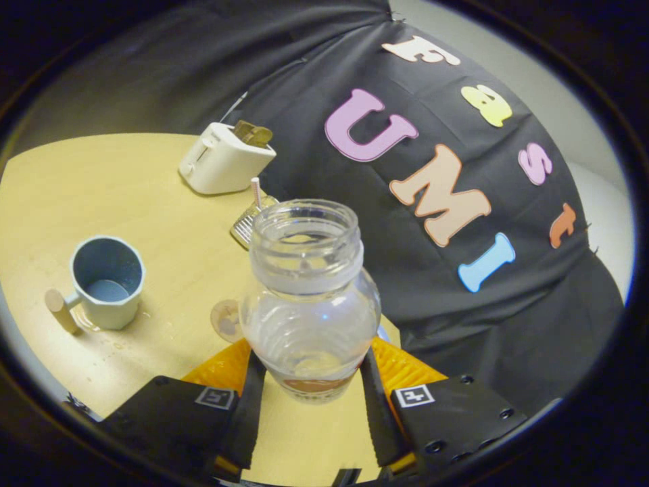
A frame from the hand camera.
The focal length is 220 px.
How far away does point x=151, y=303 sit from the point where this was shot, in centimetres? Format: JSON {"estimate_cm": 21.8}
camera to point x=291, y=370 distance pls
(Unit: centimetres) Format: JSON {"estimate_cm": 8.4}
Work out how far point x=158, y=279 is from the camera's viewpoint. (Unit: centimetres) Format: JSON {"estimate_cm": 25.1}
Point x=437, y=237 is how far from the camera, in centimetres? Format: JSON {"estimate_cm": 79.3}
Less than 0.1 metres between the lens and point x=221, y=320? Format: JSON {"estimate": false}
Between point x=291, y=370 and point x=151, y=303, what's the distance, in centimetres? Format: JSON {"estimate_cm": 25.5}
